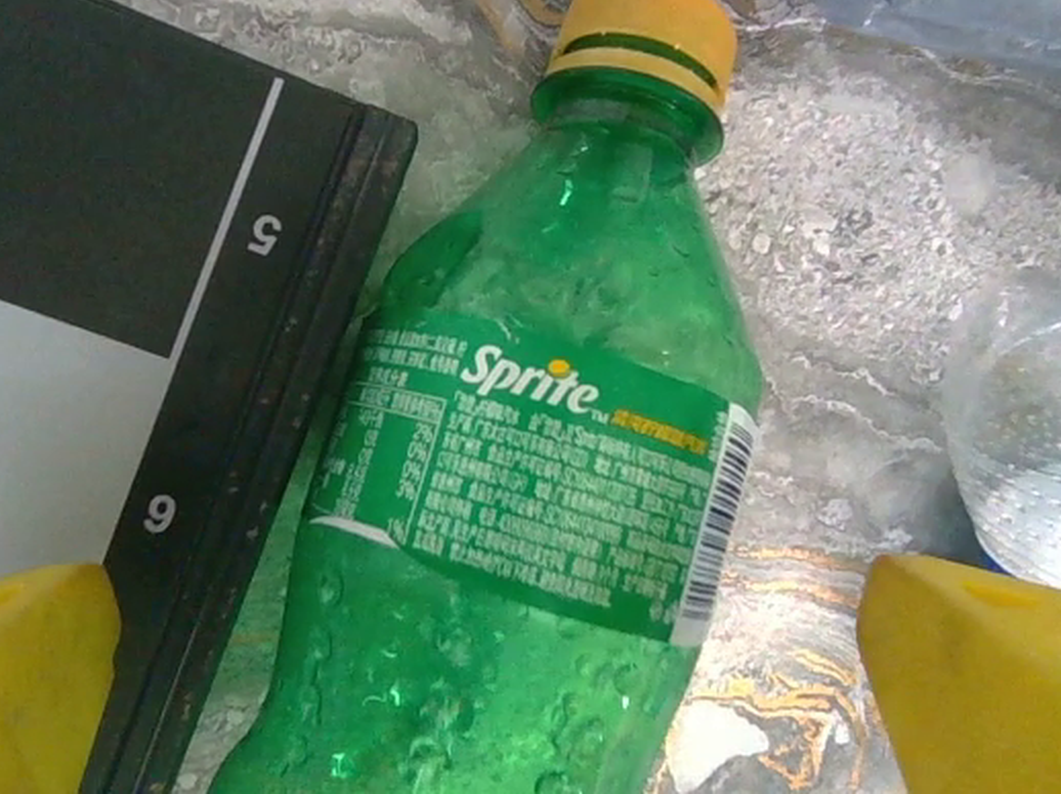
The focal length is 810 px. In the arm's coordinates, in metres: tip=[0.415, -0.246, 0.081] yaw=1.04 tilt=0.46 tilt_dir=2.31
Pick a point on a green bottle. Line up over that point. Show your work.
Green bottle: at (545, 490)
Spot straight below the gripper: (484, 606)
Gap right in the picture ≈ 0.007 m
Gap up in the picture ≈ 0.013 m
Picture right, in the arm's axes = (cos(yaw), sin(yaw)) = (cos(1.04), sin(1.04)) = (0.506, 0.862)
Picture up, in the arm's axes = (-sin(yaw), cos(yaw)) = (-0.862, 0.506)
Move = gap right * picture right + gap up * picture up = 0.007 * (0.506, 0.862) + 0.013 * (-0.862, 0.506) = (-0.008, 0.013) m
Goal = tip + move = (0.415, -0.246) + (-0.008, 0.013) = (0.407, -0.233) m
Distance to move = sqrt((-0.008)^2 + 0.013^2) = 0.015 m
Lined up before moving (within 0.02 m)? 0.015 < 0.02, so yes
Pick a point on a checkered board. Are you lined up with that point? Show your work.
Checkered board: at (15, 326)
Spot straight below the gripper: (484, 606)
Gap right in the picture ≈ -0.058 m
Gap up in the picture ≈ 0.033 m
Picture right, in the arm's axes = (cos(yaw), sin(yaw)) = (cos(1.04), sin(1.04)) = (0.506, 0.862)
Picture up, in the arm's axes = (-sin(yaw), cos(yaw)) = (-0.862, 0.506)
Move = gap right * picture right + gap up * picture up = -0.058 * (0.506, 0.862) + 0.033 * (-0.862, 0.506) = (-0.058, -0.033) m
Goal = tip + move = (0.415, -0.246) + (-0.058, -0.033) = (0.357, -0.279) m
Distance to move = sqrt((-0.058)^2 + (-0.033)^2) = 0.067 m
Lined up (within 0.02 m)? 0.067 >= 0.02, so no
